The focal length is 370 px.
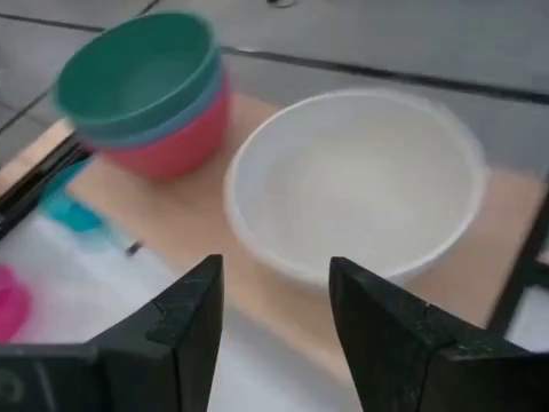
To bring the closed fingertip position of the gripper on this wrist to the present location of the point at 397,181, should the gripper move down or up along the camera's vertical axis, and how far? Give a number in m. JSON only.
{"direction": "up", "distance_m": 0.036}

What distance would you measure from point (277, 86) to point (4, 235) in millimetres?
1578

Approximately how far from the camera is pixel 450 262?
264 mm

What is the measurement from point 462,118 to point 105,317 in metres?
1.560

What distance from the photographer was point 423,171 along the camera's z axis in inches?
10.04

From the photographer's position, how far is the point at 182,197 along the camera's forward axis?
36.5cm

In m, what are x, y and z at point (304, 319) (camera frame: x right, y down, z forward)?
(0.021, 0.082, 0.268)

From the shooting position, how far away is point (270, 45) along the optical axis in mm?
2183

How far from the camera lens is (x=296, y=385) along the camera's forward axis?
38.7cm

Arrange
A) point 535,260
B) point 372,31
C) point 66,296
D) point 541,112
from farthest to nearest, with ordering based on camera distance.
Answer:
point 372,31, point 541,112, point 66,296, point 535,260

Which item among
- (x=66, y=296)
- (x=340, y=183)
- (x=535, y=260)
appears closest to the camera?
(x=535, y=260)

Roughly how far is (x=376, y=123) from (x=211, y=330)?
0.227 metres

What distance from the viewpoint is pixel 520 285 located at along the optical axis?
218 mm

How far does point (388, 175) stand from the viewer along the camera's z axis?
10.71 inches

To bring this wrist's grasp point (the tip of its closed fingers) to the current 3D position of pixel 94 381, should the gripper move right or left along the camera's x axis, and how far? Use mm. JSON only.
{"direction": "left", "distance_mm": 18}

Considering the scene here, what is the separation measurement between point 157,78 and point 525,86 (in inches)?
67.79

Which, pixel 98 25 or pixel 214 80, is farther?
pixel 98 25

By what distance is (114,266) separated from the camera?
20.43 inches

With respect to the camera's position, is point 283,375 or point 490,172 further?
point 283,375

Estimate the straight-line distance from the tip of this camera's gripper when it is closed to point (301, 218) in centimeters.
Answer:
16.3

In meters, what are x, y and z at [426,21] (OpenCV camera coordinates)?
(0.791, -0.972, 1.999)

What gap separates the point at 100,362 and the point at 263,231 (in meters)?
0.214

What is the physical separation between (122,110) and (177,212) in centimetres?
11.8

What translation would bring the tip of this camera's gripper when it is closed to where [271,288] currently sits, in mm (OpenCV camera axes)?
(-4, 46, 179)

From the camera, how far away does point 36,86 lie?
2.438 meters

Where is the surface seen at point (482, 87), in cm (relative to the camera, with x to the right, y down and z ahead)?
(88.4, -50.8, 164.8)

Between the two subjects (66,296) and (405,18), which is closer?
(66,296)
